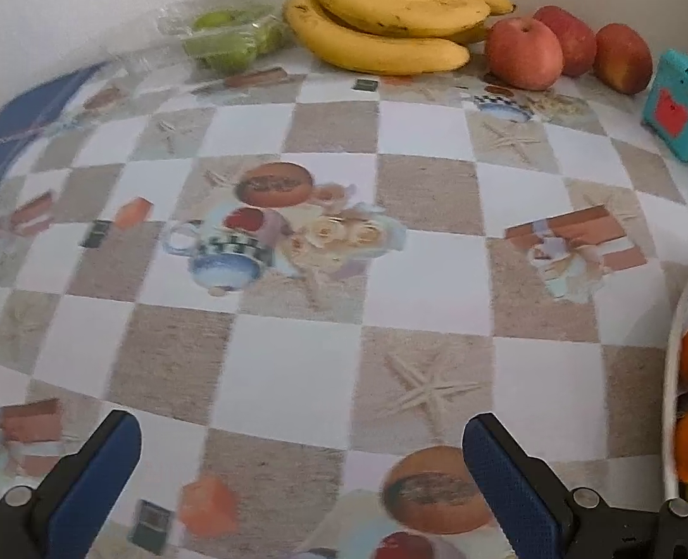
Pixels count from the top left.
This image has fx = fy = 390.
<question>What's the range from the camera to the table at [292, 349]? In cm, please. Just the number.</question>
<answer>18.9</answer>
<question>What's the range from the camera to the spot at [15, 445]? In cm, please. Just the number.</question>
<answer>15.9</answer>
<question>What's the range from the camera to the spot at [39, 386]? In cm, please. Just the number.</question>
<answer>18.0</answer>
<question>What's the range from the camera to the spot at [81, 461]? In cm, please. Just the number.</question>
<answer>6.8</answer>
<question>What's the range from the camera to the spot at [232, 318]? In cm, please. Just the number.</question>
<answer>20.0</answer>
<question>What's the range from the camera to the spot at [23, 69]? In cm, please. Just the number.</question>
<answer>41.6</answer>
